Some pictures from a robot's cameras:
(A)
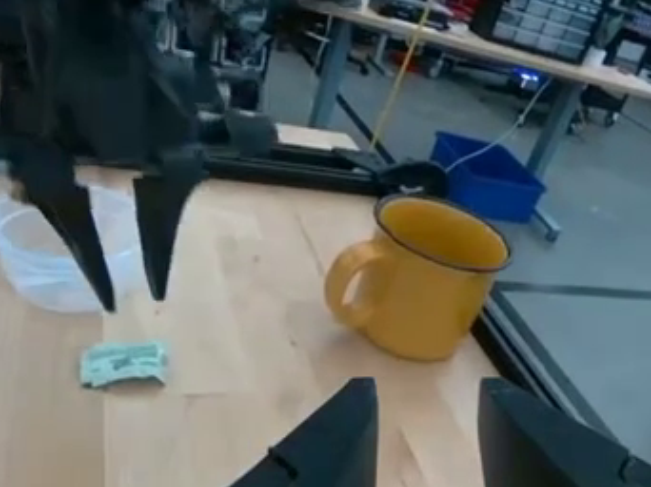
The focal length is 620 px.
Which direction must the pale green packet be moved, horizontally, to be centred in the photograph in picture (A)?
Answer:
right
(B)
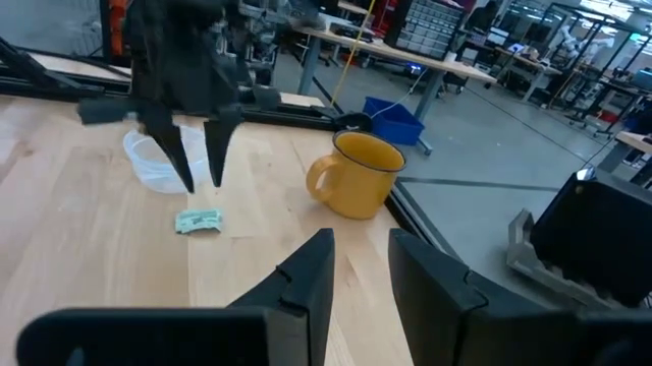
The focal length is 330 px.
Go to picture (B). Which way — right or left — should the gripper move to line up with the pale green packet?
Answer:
left
